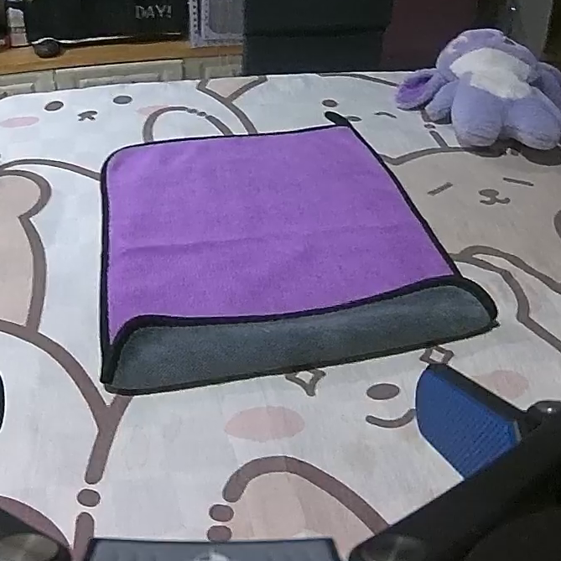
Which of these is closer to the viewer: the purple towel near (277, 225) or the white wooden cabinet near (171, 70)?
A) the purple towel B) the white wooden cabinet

A) the purple towel

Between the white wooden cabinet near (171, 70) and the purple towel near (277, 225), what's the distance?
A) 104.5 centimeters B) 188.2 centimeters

B) 188.2 centimeters

